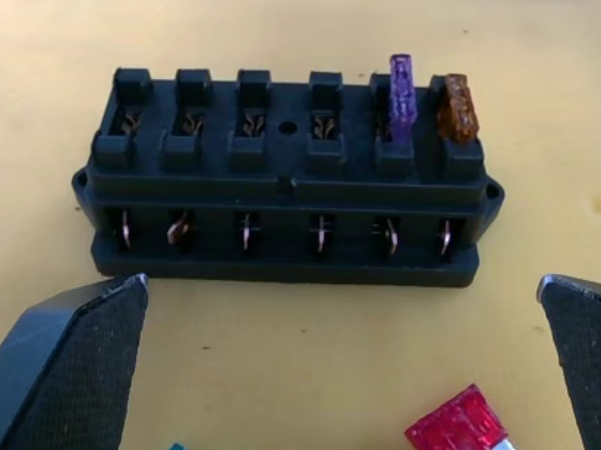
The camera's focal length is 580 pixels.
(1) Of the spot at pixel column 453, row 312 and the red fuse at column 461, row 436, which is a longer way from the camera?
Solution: The spot at pixel column 453, row 312
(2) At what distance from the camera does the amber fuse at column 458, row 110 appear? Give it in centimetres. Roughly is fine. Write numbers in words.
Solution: Fourteen centimetres
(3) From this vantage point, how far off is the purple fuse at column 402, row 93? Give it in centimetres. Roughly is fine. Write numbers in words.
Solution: Fourteen centimetres
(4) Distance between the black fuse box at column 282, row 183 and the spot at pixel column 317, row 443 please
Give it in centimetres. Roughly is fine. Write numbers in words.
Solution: Six centimetres
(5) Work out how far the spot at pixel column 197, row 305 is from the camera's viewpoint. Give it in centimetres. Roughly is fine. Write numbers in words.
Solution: Fifteen centimetres
